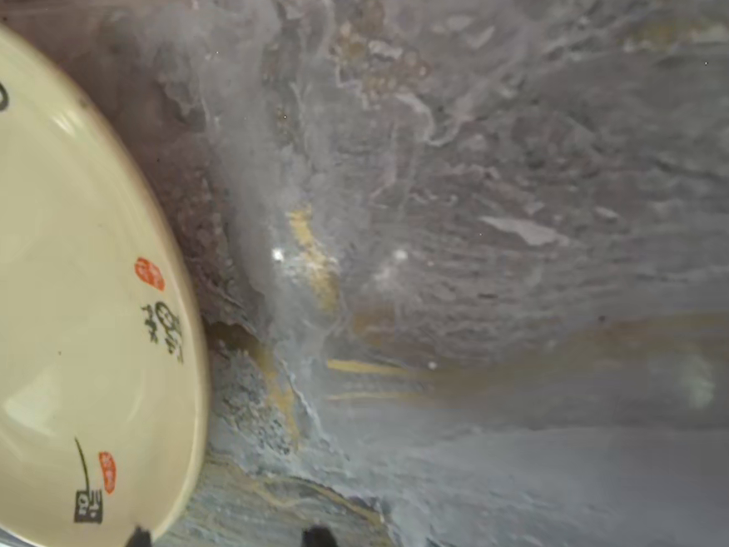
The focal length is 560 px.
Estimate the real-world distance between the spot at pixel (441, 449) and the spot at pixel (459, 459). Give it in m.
0.004 m
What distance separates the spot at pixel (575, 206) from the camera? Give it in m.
0.102 m
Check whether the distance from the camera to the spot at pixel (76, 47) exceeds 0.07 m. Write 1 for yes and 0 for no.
1
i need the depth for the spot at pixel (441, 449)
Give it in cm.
12.8 cm
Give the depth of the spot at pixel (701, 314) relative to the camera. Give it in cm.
10.5 cm
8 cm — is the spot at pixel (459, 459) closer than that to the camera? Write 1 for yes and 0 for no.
0
